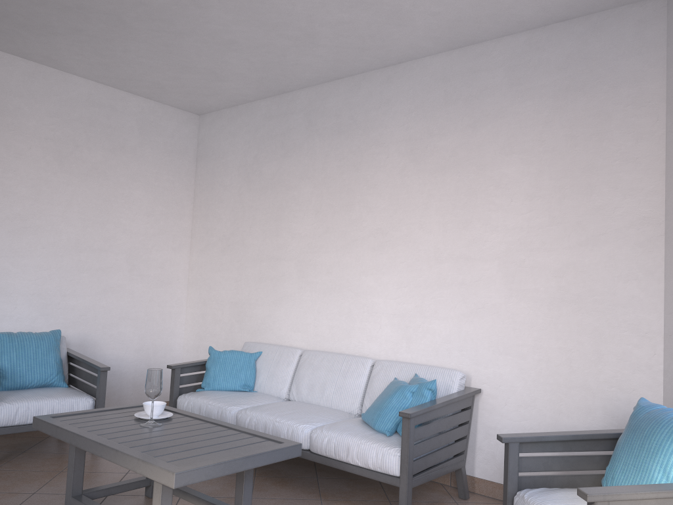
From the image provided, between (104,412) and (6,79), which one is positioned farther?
(6,79)

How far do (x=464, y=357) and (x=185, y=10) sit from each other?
111 inches

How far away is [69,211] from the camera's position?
483 centimetres

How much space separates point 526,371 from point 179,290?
3.43 m

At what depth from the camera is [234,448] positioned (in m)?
2.65

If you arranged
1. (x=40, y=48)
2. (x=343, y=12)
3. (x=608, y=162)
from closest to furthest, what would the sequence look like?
(x=608, y=162) < (x=343, y=12) < (x=40, y=48)

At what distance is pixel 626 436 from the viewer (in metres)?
2.38

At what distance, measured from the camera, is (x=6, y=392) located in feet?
12.8

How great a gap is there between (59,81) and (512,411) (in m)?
4.26

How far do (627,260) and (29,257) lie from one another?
4.24 m

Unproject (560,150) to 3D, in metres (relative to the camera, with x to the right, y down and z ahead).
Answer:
(1.33, -0.60, 3.47)

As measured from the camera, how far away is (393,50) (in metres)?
4.06

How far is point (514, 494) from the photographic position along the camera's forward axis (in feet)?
8.39

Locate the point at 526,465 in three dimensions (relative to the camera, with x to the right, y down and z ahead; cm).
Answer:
(85, 95, 260)

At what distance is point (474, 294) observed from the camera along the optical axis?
3.74m

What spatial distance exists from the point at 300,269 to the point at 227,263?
0.94 m

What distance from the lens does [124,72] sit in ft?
15.5

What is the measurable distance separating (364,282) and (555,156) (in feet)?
5.23

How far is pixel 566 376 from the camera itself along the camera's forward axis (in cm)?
333

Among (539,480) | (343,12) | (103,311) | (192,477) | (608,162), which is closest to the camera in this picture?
(192,477)

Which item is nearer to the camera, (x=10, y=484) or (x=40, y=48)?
(x=10, y=484)

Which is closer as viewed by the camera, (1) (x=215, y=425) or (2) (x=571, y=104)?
(1) (x=215, y=425)

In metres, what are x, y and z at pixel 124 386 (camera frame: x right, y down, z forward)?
(-1.89, 1.19, 5.19)
